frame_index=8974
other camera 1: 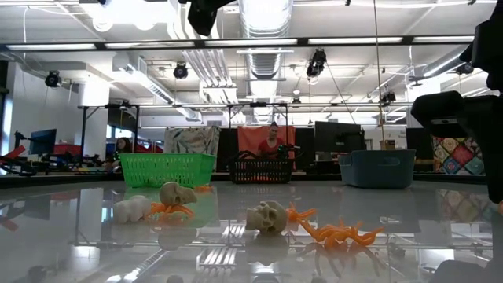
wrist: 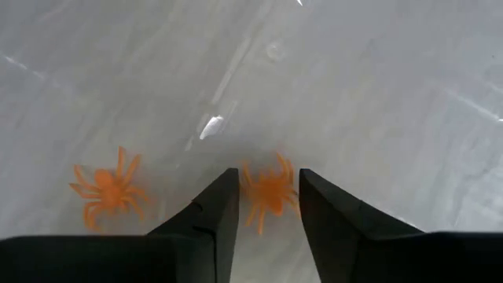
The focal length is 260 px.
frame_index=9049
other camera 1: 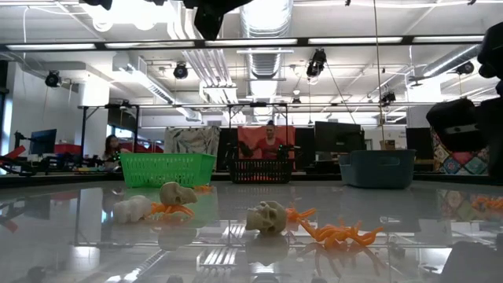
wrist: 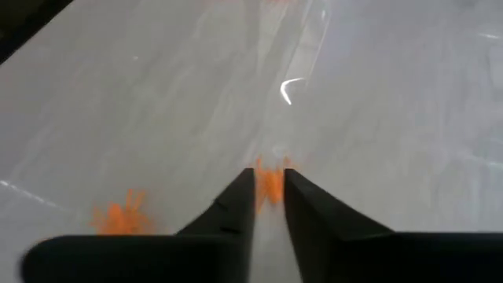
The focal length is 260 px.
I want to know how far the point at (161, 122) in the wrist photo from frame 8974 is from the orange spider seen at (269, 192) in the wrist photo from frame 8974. The distance is about 2.2 inches.
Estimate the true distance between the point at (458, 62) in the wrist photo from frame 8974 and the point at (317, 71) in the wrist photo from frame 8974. Just about 3.0 inches.
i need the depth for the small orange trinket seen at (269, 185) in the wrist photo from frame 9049 That's 5.3 inches.
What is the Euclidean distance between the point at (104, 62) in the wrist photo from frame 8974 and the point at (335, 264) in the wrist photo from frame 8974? Roughly 4.6 inches.
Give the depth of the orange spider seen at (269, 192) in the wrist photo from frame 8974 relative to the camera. Maybe 4.4 inches.
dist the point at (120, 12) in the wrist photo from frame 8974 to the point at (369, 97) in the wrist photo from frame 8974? About 4.7 inches apart.
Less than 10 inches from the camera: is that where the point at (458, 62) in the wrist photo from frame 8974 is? Yes
